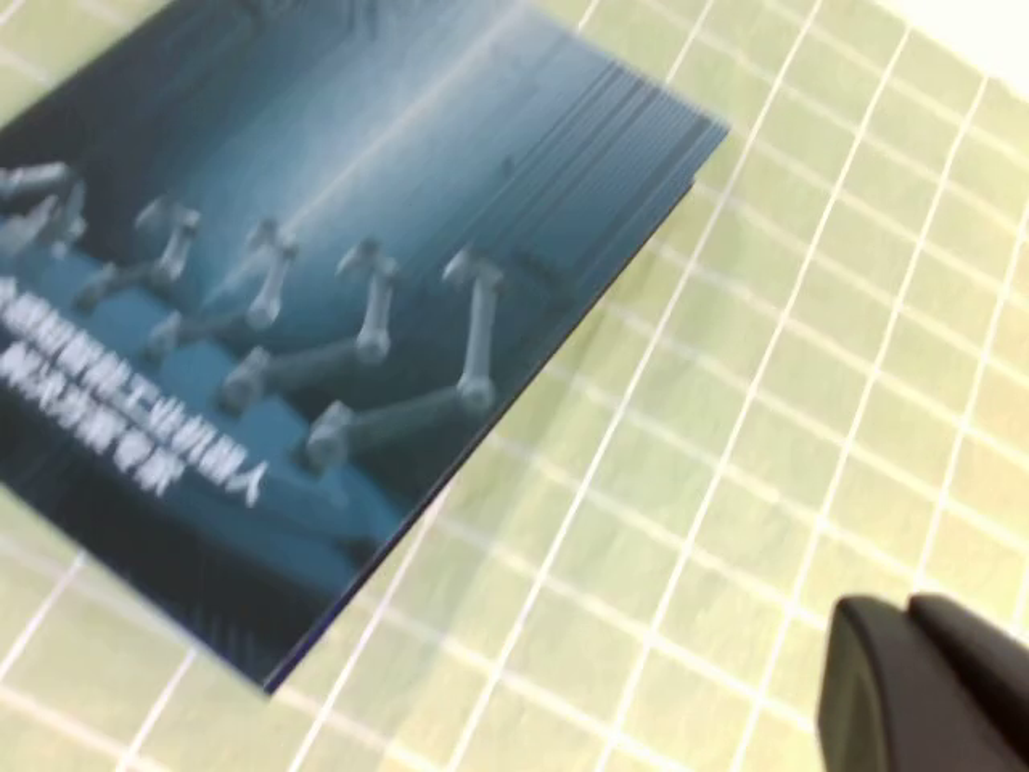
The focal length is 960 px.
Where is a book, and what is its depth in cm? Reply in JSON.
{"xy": [304, 291], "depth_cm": 36.5}
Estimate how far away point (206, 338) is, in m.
0.349
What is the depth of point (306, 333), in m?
0.359
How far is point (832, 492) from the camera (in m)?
0.412
